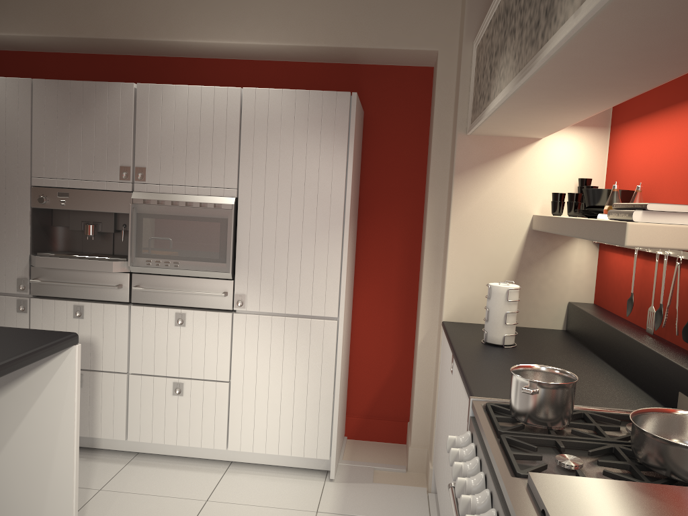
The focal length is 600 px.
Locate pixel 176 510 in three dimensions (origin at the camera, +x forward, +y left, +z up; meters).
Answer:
(3.12, 0.88, -1.34)

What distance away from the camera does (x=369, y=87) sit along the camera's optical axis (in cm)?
403

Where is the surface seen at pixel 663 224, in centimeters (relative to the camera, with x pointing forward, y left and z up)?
(195, -105, 10)

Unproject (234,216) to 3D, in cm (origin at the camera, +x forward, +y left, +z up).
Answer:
(343, 63, 22)

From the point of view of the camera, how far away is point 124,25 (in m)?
3.71

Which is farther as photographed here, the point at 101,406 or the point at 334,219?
the point at 101,406

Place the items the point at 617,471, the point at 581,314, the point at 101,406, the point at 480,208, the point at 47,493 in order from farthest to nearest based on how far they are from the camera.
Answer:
the point at 101,406 → the point at 480,208 → the point at 581,314 → the point at 47,493 → the point at 617,471

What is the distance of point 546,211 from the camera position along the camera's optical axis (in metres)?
3.32

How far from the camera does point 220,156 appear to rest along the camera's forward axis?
3.42m

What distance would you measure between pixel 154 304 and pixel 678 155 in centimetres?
281

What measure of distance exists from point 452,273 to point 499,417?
5.20 ft

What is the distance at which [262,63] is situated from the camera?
4.08 metres

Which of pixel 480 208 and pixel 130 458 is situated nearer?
pixel 480 208

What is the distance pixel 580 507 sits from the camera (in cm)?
128

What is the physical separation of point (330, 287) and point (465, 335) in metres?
0.82

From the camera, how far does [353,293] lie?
416 cm

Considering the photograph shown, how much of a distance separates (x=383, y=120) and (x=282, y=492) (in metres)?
2.43

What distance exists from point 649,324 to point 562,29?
61.1 inches

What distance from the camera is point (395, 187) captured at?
407 cm

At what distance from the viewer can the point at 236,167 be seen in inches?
134

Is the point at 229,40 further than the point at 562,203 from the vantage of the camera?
Yes

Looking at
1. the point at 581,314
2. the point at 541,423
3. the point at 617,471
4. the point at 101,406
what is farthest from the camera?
the point at 101,406

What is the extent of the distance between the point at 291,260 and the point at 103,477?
65.2 inches
